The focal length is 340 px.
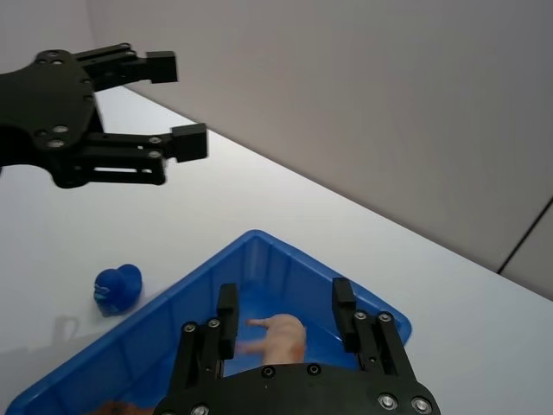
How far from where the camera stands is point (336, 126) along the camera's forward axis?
52.4cm

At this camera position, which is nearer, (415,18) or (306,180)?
(415,18)

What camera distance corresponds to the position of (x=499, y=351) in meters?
0.353

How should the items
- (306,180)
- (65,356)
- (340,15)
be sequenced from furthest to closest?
(306,180), (340,15), (65,356)

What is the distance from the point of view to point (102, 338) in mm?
247

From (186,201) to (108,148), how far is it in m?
0.342

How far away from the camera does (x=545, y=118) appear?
0.357 meters

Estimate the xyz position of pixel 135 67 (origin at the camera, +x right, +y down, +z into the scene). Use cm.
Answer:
(-8.9, -9.1, 21.7)

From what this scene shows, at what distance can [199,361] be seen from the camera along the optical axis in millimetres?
133

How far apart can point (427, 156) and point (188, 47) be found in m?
0.473

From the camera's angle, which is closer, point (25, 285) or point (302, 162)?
point (25, 285)

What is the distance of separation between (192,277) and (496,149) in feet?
1.218

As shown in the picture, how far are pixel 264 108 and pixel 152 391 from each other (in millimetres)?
457

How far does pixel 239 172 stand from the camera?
575mm

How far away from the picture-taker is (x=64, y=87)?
0.575 ft

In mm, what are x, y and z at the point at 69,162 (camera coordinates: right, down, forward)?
(-95, -21, 157)

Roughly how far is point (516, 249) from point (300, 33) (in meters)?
0.416

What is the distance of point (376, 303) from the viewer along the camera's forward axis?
0.296 m

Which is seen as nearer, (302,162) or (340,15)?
(340,15)

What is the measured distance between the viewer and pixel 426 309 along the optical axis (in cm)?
38.9

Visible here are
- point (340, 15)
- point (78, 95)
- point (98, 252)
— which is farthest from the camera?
point (340, 15)

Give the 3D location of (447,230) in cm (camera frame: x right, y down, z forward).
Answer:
(24.2, 3.2, 47.5)

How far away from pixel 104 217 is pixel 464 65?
0.488 m
